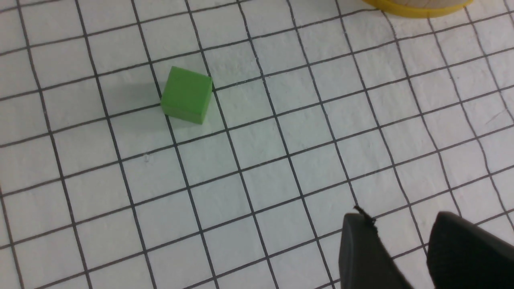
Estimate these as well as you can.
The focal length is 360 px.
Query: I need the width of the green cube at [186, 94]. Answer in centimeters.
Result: around 3.9 centimeters
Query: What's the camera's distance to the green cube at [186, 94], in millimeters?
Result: around 306 millimeters
